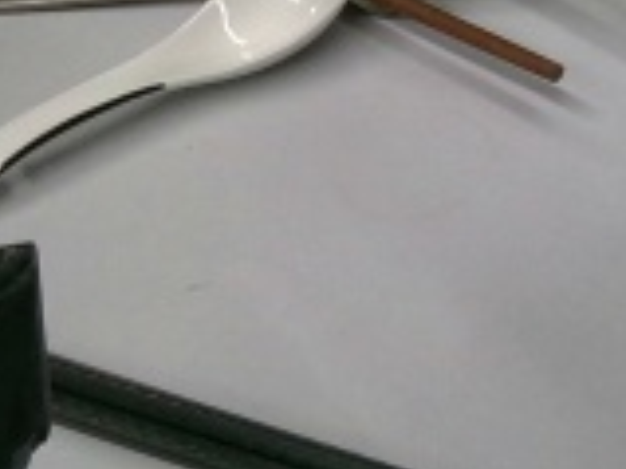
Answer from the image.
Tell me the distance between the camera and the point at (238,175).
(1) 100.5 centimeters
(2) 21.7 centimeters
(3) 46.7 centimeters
(2) 21.7 centimeters
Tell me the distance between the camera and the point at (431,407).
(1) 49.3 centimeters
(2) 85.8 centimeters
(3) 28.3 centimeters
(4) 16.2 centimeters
(4) 16.2 centimeters
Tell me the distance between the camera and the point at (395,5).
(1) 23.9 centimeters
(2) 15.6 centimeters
(1) 23.9 centimeters
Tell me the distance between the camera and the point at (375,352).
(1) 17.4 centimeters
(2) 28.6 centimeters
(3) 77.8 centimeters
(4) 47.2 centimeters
(1) 17.4 centimeters
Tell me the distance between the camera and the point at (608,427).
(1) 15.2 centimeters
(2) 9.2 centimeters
(1) 15.2 centimeters
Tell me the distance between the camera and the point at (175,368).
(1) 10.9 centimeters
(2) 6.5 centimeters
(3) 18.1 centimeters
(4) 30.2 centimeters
(3) 18.1 centimeters
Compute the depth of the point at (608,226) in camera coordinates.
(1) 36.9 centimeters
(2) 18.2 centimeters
(2) 18.2 centimeters
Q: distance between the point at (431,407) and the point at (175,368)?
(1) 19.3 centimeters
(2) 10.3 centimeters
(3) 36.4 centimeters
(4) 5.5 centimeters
(4) 5.5 centimeters
